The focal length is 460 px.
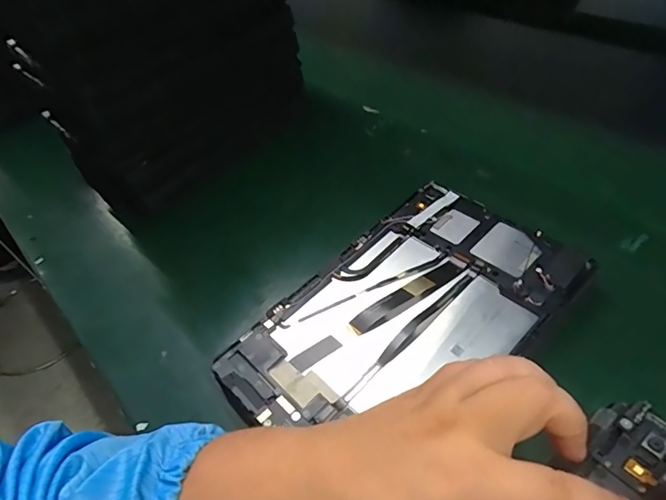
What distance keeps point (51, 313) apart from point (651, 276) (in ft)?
4.992

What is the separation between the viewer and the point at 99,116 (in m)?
0.419

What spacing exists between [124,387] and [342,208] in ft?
2.871

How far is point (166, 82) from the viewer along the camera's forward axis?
443 mm

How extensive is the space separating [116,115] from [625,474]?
458mm

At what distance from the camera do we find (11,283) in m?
1.492

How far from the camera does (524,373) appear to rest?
197mm

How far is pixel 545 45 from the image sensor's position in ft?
3.509

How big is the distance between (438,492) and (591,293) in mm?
200

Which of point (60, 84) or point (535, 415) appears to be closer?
point (535, 415)

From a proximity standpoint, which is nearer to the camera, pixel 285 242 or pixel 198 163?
pixel 198 163

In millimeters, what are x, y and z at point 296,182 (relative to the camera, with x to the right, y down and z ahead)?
(-83, -154, 1046)

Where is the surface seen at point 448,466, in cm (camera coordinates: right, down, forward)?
(4.6, 8.6, 18.4)

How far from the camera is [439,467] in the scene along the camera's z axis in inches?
7.26

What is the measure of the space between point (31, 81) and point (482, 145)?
1.032m

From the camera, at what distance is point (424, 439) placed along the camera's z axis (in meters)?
0.194

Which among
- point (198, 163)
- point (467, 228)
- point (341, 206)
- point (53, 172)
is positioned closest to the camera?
point (467, 228)

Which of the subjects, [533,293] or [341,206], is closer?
[533,293]

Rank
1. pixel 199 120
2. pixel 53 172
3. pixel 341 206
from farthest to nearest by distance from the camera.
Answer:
1. pixel 341 206
2. pixel 53 172
3. pixel 199 120

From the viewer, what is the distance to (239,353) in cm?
31.6

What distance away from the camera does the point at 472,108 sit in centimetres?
115.2

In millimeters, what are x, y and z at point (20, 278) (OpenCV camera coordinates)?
(-1013, 93, 1497)

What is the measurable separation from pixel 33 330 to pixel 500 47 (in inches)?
56.78
